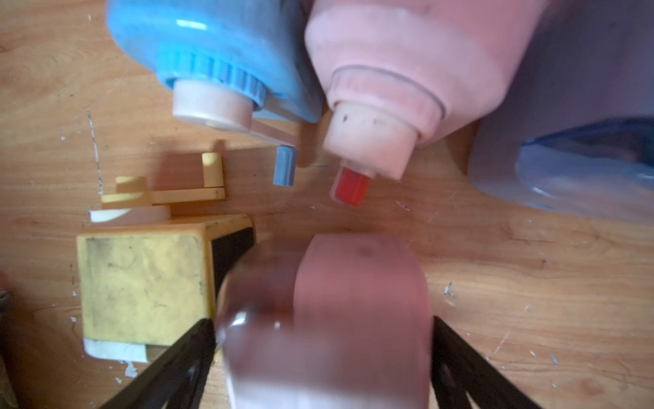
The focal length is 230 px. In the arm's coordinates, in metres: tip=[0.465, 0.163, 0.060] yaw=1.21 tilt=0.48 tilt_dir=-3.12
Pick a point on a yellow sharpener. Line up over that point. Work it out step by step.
Yellow sharpener: at (145, 280)
Where the gripper would land: (322, 331)
Gap right in the image ≈ -0.077 m
Gap up in the image ≈ 0.017 m
Image right, in the arm's axes = (cos(yaw), sin(yaw)) = (cos(1.21), sin(1.21)) = (0.353, 0.936)
Image up, in the arm's axes = (-sin(yaw), cos(yaw)) = (-0.936, 0.353)
Move = gap right × image right + gap up × image up = -0.077 × (0.353, 0.936) + 0.017 × (-0.936, 0.353) = (-0.043, -0.066) m
Target = tip + move = (0.465, 0.163) + (-0.043, -0.066) = (0.422, 0.097) m
Distance to move = √((-0.043)² + (-0.066)²) = 0.079 m
Lined up to begin with (within 0.02 m)? 0.079 ≥ 0.02, so no
